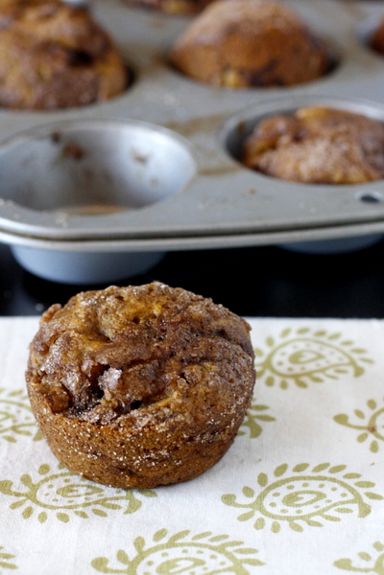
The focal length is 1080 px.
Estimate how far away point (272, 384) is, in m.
0.388
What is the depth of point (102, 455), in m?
0.337
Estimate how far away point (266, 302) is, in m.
0.451
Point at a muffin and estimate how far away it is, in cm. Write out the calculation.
Pixel: (139, 383)
Edges: (28, 389), (254, 376)
Apparent size = √((254 − 28)² + (389 − 376)²) = 226 px
Actual size ≈ 7.1 cm
Depth = focal length × actual size / apparent size = 1080 × 7.1 / 226 = 33.9 cm
